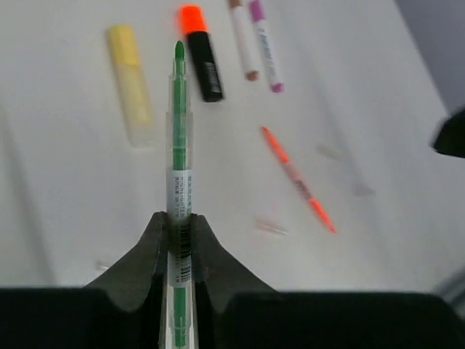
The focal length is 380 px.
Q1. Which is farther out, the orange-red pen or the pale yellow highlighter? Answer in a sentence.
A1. The farther one is the orange-red pen.

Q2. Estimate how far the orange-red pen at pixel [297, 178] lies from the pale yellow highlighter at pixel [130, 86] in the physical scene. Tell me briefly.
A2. About 20 cm, straight-line.

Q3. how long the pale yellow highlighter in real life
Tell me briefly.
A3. 11 cm.

